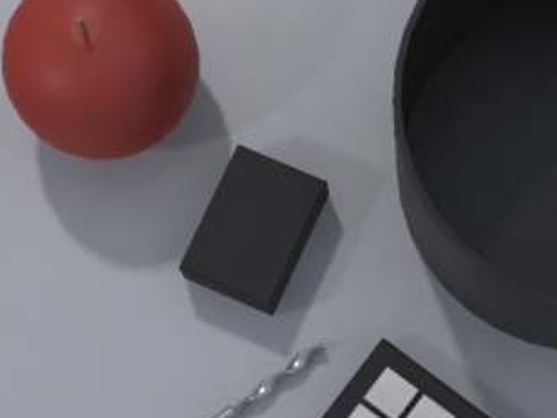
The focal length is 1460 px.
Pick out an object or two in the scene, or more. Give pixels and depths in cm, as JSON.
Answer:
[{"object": "block", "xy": [255, 230], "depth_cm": 61.6}]

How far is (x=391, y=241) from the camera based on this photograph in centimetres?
63.4

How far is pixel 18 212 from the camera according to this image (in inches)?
25.55

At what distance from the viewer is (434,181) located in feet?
2.085

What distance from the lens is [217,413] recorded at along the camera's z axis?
2.018 feet
